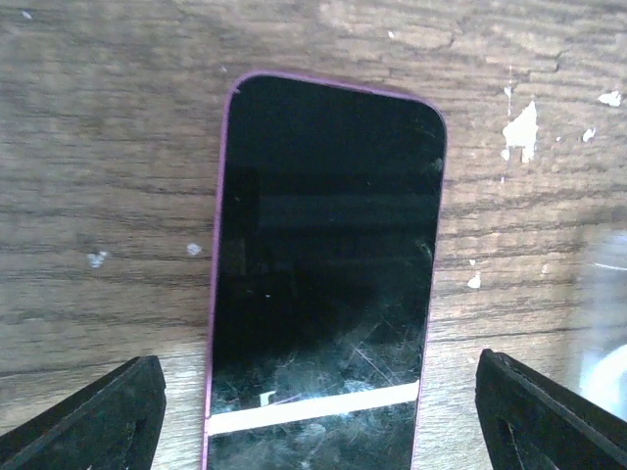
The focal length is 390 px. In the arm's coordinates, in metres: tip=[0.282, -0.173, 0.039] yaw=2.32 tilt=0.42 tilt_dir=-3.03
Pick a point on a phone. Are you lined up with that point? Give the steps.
Phone: at (323, 255)
Going straight down, the gripper lands at: (299, 344)
Error right in the picture ≈ 0.008 m
Error up in the picture ≈ 0.027 m
Picture right, in the arm's axes = (cos(yaw), sin(yaw)) = (cos(2.32), sin(2.32)) = (-0.681, 0.732)
Picture up, in the arm's axes = (-sin(yaw), cos(yaw)) = (-0.732, -0.681)
Move = error right · picture right + error up · picture up = 0.008 · (-0.681, 0.732) + 0.027 · (-0.732, -0.681) = (-0.025, -0.013) m
Target = tip + move = (0.282, -0.173) + (-0.025, -0.013) = (0.257, -0.186) m
Length of the move = √((-0.025)² + (-0.013)²) = 0.028 m
Lined up (within 0.02 m)? 0.028 ≥ 0.02, so no
